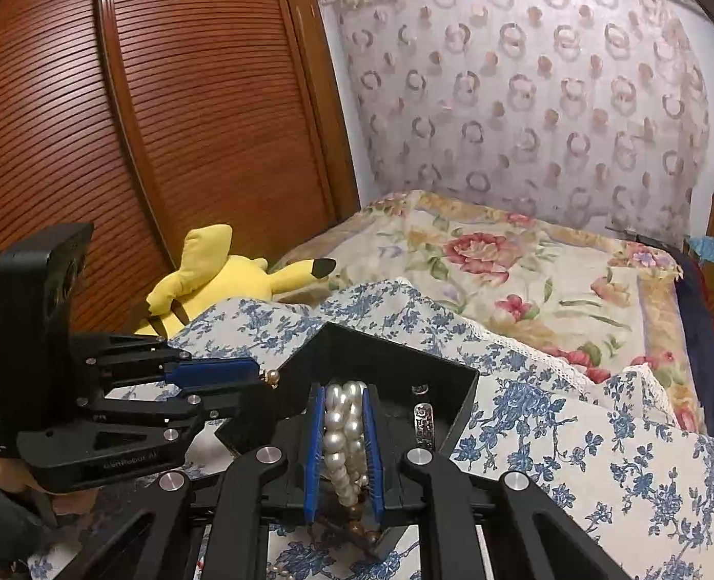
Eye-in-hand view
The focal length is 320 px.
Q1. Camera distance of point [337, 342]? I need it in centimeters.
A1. ~25.3 cm.

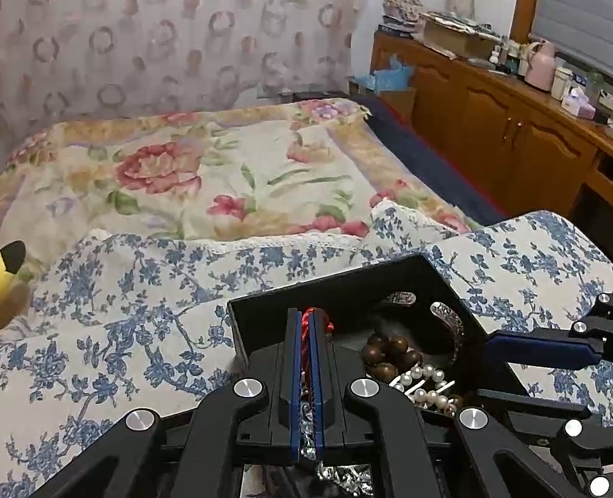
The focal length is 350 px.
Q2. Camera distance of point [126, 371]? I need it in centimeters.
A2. ~19.9 cm.

